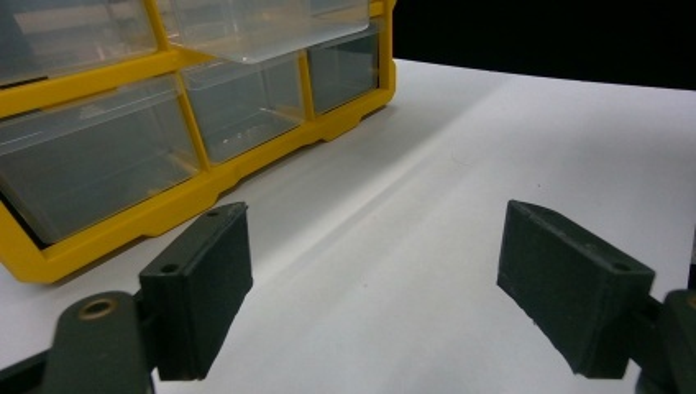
Question: Quick one: depth of pixel (481, 253)?
Answer: 23.1 centimeters

Question: Quick one: depth of pixel (383, 33)?
Answer: 40.1 centimeters

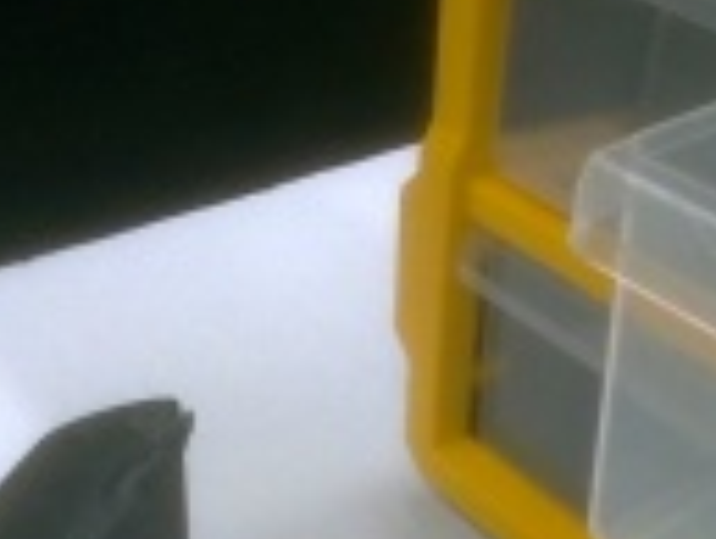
Question: Quick one: depth of pixel (108, 219)?
Answer: 57.7 centimeters

Question: Quick one: depth of pixel (480, 475)?
Answer: 38.6 centimeters

